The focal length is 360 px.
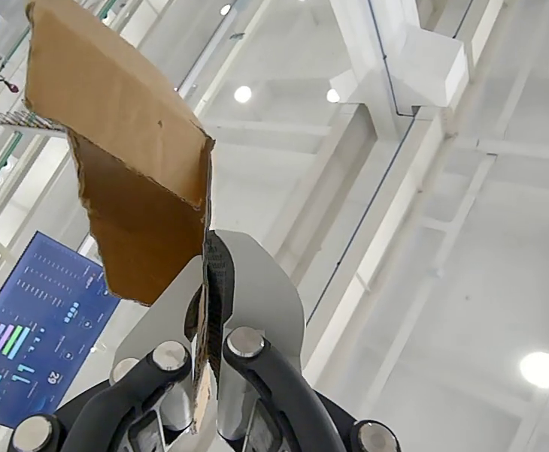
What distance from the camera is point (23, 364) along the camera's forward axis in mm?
2698

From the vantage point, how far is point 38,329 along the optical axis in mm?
2777

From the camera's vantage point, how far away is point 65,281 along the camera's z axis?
9.639 ft

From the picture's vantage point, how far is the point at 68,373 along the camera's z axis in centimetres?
295.7

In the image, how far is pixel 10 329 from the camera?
2.620 meters

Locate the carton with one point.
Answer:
[119, 167]

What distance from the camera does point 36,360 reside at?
276.8cm
